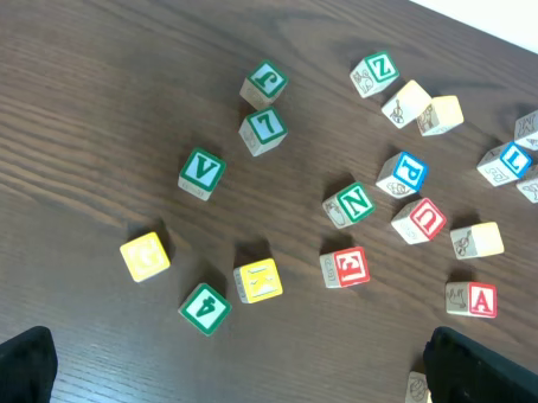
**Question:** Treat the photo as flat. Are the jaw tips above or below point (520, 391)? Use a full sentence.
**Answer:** In the photo, the jaw tips are above point (520, 391).

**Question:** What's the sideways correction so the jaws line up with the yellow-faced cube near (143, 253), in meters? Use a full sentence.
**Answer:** The left-right offset of the yellow-faced cube near (143, 253) with respect to the end effector is 0.072 meters left.

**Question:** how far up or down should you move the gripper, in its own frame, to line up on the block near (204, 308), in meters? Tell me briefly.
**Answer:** Move 0.127 meters down.

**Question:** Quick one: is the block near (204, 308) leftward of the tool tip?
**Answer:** yes

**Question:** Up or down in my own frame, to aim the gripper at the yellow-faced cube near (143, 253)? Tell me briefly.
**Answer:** Go down.

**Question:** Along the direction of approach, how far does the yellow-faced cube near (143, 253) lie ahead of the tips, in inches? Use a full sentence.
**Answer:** Measured along the approach axis, the fingertips are short of the yellow-faced cube near (143, 253) by 7.3 inches.

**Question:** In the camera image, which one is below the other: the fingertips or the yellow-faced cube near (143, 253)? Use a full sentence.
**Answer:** In the camera image, the fingertips are below the yellow-faced cube near (143, 253).

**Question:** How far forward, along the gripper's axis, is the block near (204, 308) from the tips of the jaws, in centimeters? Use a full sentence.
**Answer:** The approach depth from the fingertips to the block near (204, 308) is about 16.7 centimeters.

